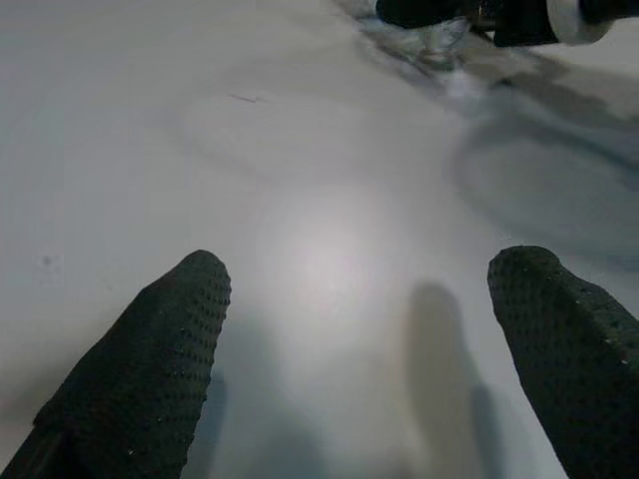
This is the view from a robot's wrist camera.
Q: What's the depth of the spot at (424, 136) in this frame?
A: 18.8 centimetres
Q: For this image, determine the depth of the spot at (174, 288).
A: 7.6 centimetres
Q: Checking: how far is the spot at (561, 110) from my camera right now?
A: 20.7 centimetres
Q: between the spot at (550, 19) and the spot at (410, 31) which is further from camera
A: the spot at (410, 31)
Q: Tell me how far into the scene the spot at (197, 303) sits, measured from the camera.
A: 7.9 centimetres
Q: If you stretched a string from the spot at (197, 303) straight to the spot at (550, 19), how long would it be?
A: 20.7 centimetres
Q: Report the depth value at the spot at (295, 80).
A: 21.7 centimetres
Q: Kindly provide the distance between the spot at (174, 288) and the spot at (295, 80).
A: 17.0 centimetres
